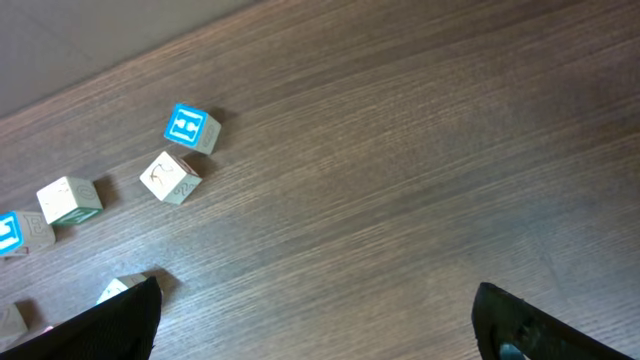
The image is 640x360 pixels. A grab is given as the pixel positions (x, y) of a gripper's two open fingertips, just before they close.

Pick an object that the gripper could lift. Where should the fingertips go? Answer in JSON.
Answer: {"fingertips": [[72, 240], [90, 166]]}

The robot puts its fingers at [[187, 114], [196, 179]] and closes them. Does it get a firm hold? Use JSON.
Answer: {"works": false, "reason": "blocked"}

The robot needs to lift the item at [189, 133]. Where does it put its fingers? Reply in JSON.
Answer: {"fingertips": [[160, 121], [236, 151]]}

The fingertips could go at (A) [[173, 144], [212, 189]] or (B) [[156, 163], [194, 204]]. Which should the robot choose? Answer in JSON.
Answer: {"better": "B", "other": "blocked"}

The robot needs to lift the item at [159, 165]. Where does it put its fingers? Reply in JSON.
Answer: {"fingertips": [[146, 155], [218, 197]]}

